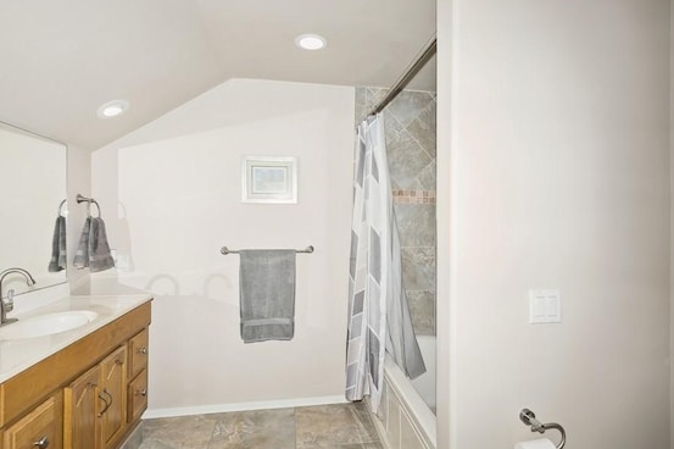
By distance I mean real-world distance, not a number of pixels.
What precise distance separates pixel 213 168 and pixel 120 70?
34.6 inches

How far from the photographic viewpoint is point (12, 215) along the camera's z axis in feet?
6.13

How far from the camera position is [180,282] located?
258 centimetres

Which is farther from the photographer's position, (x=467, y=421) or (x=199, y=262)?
(x=199, y=262)

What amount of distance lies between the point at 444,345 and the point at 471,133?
0.69m

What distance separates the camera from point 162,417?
8.33 feet

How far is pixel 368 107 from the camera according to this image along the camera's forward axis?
2781mm

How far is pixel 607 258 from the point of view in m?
1.16

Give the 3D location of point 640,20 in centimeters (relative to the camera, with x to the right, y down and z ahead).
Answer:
(106, -71, 117)

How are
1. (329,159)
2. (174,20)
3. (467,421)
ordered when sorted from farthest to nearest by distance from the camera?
(329,159), (174,20), (467,421)

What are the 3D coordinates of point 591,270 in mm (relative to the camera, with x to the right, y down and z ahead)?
(862, 154, 1151)

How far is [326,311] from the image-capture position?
2.71 metres

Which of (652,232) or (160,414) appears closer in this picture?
(652,232)

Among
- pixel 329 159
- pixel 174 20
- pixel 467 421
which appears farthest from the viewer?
pixel 329 159

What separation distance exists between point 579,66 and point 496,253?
693 mm

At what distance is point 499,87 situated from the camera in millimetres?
1097

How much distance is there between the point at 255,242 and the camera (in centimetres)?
265

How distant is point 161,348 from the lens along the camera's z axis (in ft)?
8.42

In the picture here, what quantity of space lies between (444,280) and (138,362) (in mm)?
1943

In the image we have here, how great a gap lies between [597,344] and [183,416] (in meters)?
2.59

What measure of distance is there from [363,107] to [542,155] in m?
1.85

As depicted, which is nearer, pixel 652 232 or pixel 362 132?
pixel 652 232

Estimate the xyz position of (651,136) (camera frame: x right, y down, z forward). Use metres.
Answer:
(1.10, -0.31, 1.18)
